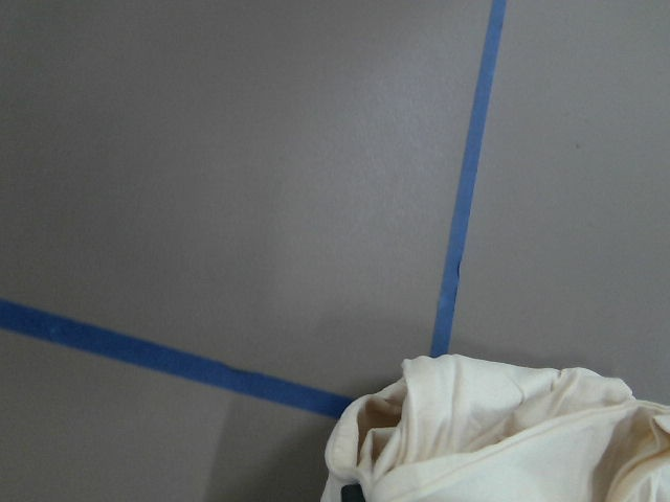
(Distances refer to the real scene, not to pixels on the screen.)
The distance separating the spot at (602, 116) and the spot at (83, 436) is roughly 344 mm.
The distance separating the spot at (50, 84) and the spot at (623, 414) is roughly 310 mm.
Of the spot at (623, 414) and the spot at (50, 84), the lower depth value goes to the spot at (50, 84).
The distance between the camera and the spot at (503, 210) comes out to 275 mm.
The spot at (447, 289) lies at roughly 252 mm from the camera.
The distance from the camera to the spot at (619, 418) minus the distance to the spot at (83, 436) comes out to 61 mm.
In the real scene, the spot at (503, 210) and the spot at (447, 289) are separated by 61 mm, point to point.
